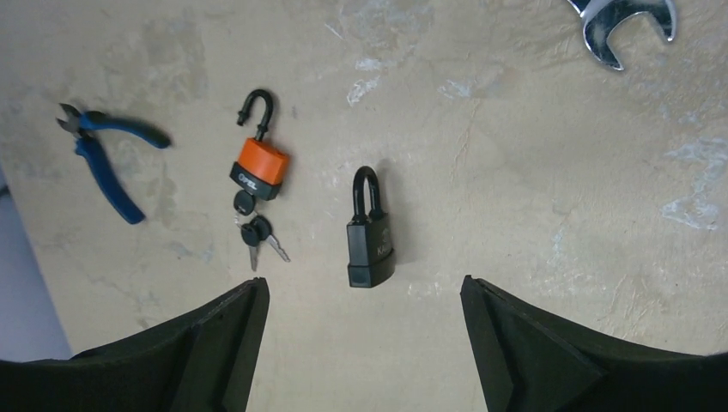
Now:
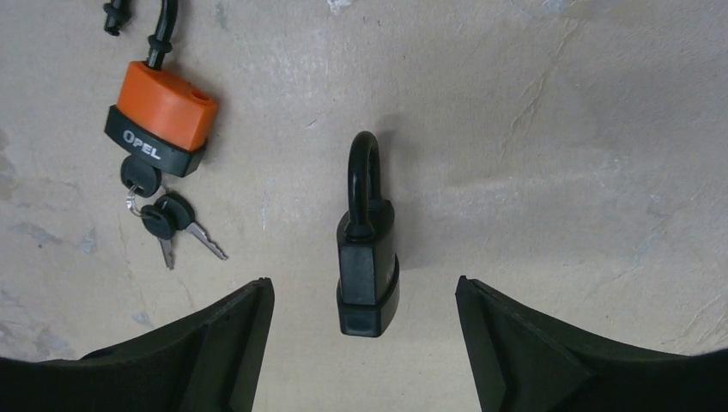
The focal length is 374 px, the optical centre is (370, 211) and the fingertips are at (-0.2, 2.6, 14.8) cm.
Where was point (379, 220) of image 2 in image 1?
[376, 217]
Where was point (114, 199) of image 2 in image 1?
[227, 222]
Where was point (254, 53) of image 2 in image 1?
[310, 130]
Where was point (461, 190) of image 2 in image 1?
[431, 204]
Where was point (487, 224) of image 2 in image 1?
[451, 227]
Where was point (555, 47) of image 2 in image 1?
[470, 114]
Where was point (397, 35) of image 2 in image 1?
[384, 114]
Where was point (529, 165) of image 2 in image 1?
[470, 184]
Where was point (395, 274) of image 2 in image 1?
[389, 256]
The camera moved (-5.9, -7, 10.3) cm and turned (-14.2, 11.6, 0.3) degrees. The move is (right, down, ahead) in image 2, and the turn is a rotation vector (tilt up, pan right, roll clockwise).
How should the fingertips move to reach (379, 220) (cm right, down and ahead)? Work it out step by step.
Match in image 1: (376, 217)
Lens distortion: small
Corrected for the turn = (376, 217) rotated by (14.2, -11.6, -0.3) degrees = (298, 122)
Shift in y = 122 − 220 = -98 px
Pixels from centre = 122 − 211 = -89 px
Depth = (focal length × move down − pixels from centre × move ahead) / shift = (374 × (-7) − (-89) × 10.3) / (-98) = (-2618 − (-916.7)) / (-98) = -1701.3 / (-98) = 17.4 cm
Right of the camera = (x − centre x) × depth / focal length = (379 − 370) × 17.4 / 374 = 0.4 cm
Down from the camera = (y − centre y) × depth / focal length = (220 − 211) × 17.4 / 374 = 0.4 cm
From the fingertips = (right, down, depth) − fingertips = (0.4, 0.4, 17.4) − (-0.2, 2.6, 14.8) = (0.6, -2.2, 2.6) cm
Between the fingers? no
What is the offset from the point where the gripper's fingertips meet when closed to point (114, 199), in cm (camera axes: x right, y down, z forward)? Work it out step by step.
Match in image 1: (227, 222)
Lens distortion: small
Corrected for the turn = (227, 222) rotated by (14.2, -11.6, -0.3) degrees = (126, 125)
Shift in y = 125 − 199 = -74 px
Pixels from centre = 125 − 211 = -86 px
Depth = (focal length × move down − pixels from centre × move ahead) / shift = (374 × (-7) − (-86) × 10.3) / (-74) = (-2618 − (-885.8)) / (-74) = -1732.2 / (-74) = 23.4 cm
Right of the camera ≈ -16.2 cm
Down from the camera ≈ -0.7 cm
From the fingertips = (right, down, depth) − fingertips = (-16.2, -0.7, 23.4) − (-0.2, 2.6, 14.8) = (-16.0, -3.3, 8.6) cm
Between the fingers? no
